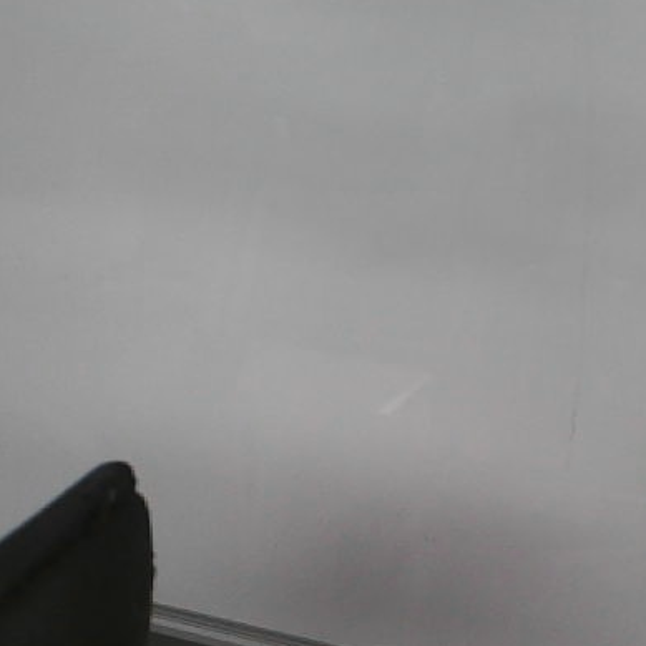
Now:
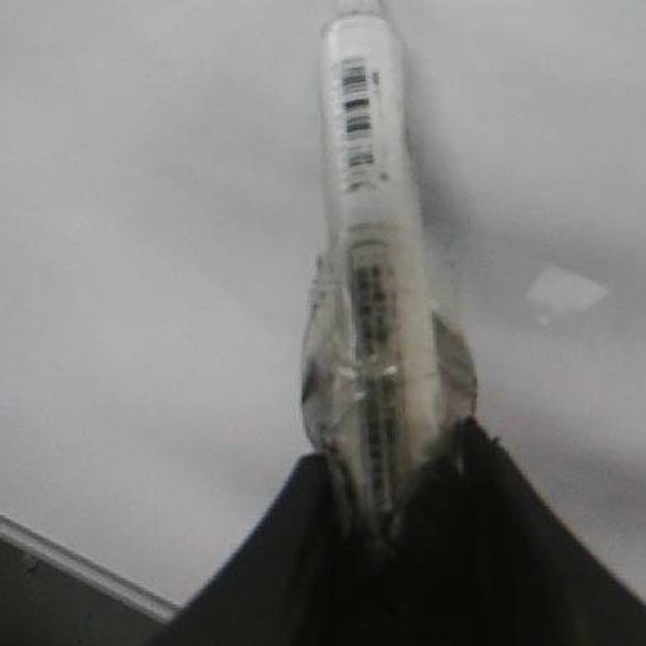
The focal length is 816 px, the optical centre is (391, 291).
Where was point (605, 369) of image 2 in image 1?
[347, 223]
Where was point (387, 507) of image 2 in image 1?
moved
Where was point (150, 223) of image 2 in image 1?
[30, 185]
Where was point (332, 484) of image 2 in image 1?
on the gripper
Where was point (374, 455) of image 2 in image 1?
moved
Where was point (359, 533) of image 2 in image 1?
on the gripper
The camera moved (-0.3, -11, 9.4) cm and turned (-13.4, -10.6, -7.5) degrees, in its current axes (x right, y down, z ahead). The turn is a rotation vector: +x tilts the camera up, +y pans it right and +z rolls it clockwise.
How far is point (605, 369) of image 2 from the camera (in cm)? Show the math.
Match in image 1: (347, 223)
Lens distortion: small
Without the rotation = (347, 223) rotated by (13.4, 10.6, 7.5) degrees = (523, 27)
Parallax in y = 27 - 369 = -342 px
Pixels from centre = 27 - 291 = -264 px
Depth = (focal length * move down - pixels from centre * move ahead) / parallax = (816 * (-11) - (-264) * 9.4) / (-342) = (-8976 - (-2481.6)) / (-342) = -6494.4 / (-342) = 19.0 cm
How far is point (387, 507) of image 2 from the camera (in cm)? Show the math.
Match in image 1: it moved, so can't triangulate
Depth by eye ≈ 10.7 cm
